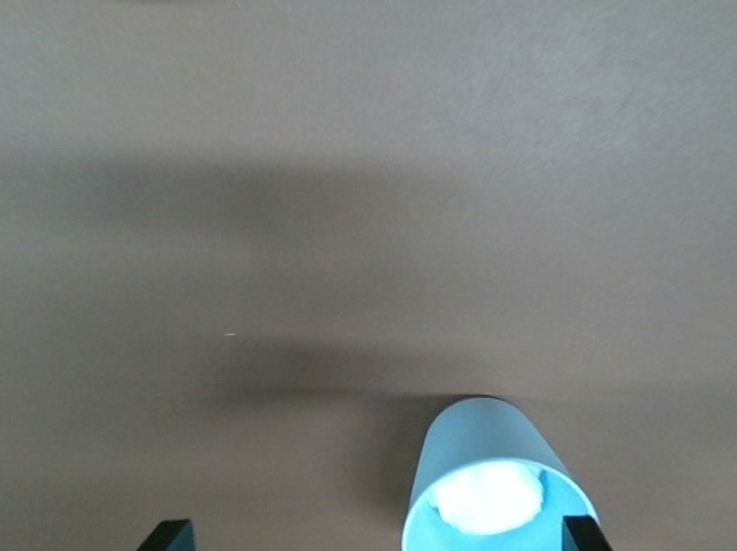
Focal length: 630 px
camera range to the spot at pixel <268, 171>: 11.3 inches
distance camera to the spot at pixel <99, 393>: 12.5 inches
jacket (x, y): not found
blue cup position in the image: <491, 514>
